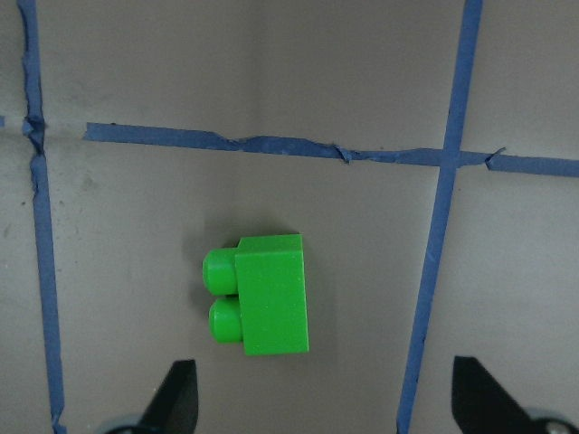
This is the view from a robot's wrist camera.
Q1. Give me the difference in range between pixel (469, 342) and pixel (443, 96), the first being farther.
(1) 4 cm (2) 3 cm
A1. (1)

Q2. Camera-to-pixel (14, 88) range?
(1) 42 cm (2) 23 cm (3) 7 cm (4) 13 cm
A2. (2)

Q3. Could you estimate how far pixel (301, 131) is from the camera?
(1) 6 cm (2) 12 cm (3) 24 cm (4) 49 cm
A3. (3)

